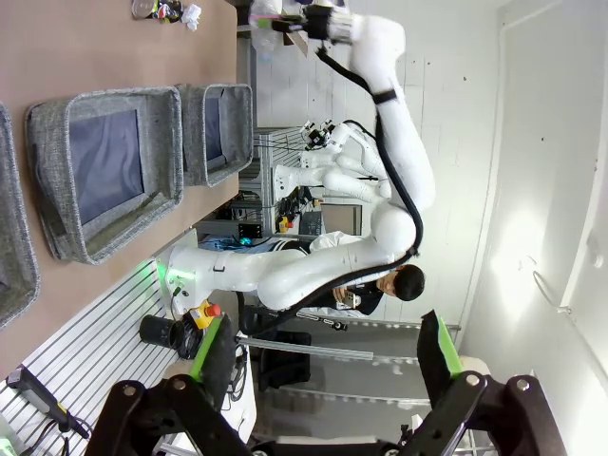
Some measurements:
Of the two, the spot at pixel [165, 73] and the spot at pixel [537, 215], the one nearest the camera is the spot at pixel [165, 73].
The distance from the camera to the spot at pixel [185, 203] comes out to 0.8 meters.
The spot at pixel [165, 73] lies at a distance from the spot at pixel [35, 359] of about 0.6 meters.
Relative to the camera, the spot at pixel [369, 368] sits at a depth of 3.5 meters.
